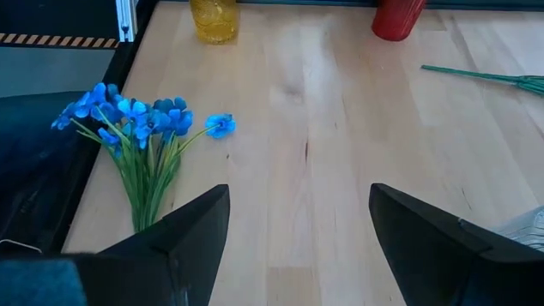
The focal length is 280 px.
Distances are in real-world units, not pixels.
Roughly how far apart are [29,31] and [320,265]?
84.90 inches

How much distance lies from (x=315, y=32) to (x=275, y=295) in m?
0.367

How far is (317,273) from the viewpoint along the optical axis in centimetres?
25.0

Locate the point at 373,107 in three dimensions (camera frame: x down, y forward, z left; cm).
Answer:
(-5.7, 35.2, -12.8)

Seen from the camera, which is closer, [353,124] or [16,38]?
[353,124]

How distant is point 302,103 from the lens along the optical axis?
0.352m

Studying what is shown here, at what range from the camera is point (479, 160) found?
0.316 metres

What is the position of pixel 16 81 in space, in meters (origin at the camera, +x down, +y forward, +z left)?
(-0.365, 1.411, 1.308)

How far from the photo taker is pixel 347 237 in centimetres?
26.7

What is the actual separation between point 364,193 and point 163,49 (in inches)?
13.14

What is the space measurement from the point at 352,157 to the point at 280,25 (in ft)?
0.820

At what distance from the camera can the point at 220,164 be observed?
30.4 cm

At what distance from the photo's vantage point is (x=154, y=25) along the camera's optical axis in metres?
0.425

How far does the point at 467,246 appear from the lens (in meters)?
0.062

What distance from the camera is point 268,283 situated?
24.4 cm

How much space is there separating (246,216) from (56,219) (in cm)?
17.9

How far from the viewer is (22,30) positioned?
160.5 cm

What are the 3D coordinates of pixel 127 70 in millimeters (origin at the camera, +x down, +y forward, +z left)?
(-113, 378, 198)

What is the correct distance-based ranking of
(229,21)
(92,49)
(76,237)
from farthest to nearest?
(92,49) → (229,21) → (76,237)

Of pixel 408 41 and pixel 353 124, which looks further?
pixel 408 41

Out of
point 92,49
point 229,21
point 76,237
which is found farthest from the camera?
point 92,49

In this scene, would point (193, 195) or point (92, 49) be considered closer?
point (193, 195)

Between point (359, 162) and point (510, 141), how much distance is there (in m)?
0.190
